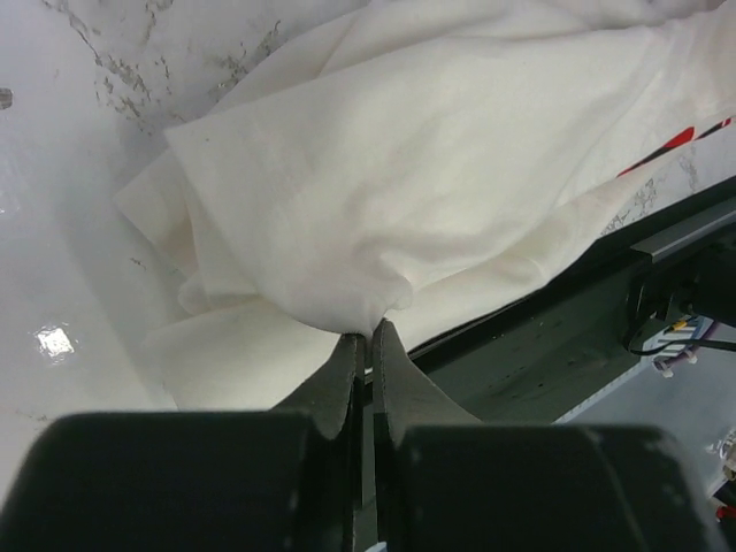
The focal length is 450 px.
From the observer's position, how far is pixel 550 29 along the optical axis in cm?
17.3

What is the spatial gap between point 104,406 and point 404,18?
18.4cm

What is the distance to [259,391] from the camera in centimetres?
16.3

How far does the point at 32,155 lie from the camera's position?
0.14 meters

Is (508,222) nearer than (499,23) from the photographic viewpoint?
No

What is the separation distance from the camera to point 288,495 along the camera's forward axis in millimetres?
32

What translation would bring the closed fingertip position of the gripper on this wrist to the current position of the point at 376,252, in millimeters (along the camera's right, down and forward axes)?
(2, -27, 3)

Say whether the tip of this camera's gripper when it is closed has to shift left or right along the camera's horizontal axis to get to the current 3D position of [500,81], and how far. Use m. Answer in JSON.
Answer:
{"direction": "right", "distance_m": 0.045}

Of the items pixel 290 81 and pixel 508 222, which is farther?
pixel 508 222

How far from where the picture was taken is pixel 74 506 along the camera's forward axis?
3.0 cm

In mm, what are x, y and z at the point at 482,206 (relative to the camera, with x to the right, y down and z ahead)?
(41, -27, 173)

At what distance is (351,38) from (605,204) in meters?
0.18

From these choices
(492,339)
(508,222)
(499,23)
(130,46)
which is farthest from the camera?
(492,339)

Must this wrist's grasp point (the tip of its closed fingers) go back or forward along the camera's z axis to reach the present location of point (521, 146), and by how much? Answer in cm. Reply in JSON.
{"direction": "forward", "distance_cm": 2.4}

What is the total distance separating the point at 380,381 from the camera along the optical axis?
0.09 metres

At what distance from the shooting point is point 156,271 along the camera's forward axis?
0.549 feet

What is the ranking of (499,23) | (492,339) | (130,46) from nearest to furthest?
(130,46) < (499,23) < (492,339)

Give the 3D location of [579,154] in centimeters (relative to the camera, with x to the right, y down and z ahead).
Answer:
(9.0, -5.4, 19.6)

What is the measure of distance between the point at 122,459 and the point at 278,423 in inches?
0.44

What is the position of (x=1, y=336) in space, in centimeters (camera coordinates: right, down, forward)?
(-12.4, 1.9, 14.8)

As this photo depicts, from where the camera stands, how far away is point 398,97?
139 mm

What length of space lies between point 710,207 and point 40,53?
1.578ft

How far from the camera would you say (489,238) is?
0.588 ft

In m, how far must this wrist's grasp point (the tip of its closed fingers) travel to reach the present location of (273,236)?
0.04

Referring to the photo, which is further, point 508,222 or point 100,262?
point 508,222

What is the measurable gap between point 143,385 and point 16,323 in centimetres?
4.9

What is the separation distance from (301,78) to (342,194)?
0.159 feet
